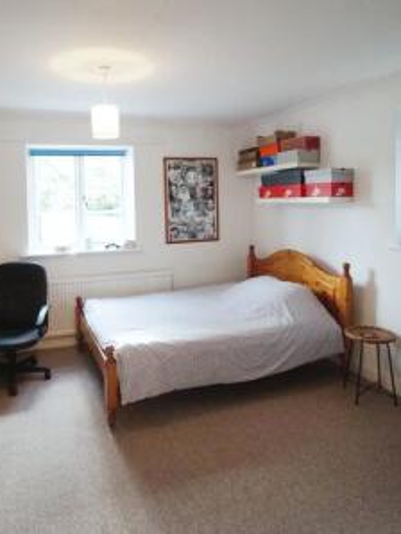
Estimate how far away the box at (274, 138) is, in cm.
353.9
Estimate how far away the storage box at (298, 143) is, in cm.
328.9
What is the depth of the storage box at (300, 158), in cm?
326.6
